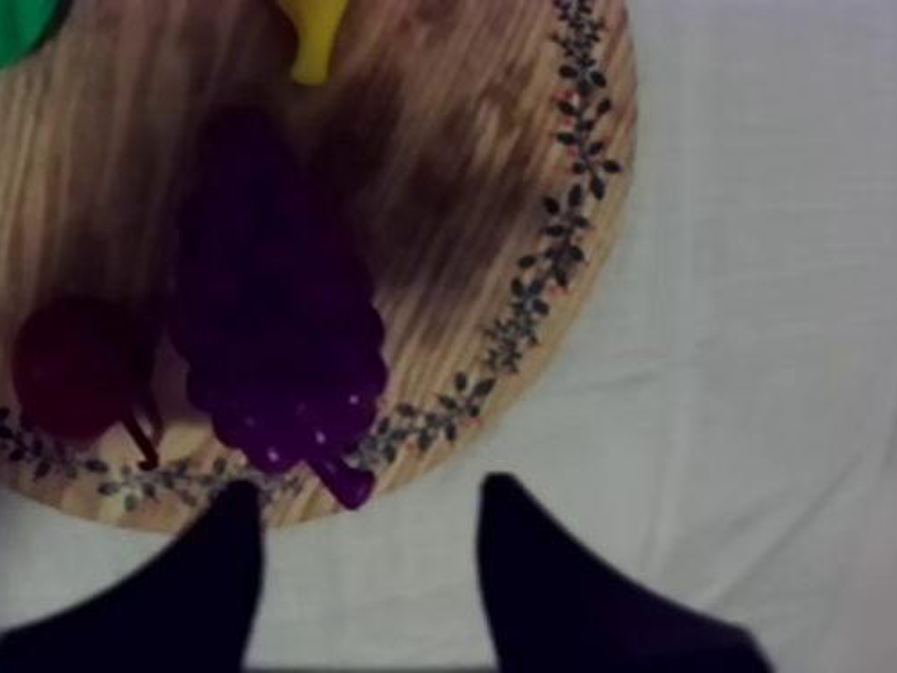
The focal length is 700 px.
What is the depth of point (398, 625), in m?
0.304
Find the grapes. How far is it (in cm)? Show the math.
Location: (276, 330)
Edge pixels: (175, 293), (382, 321)
Size in pixels = √((382 − 175)² + (321 − 293)²) = 209 px
Physical size ≈ 6.2 cm
Distance from the camera = focal length × physical size ÷ size in pixels = 700 × 6.2 ÷ 209 = 20.8 cm
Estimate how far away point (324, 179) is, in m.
0.227
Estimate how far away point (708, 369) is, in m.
0.295
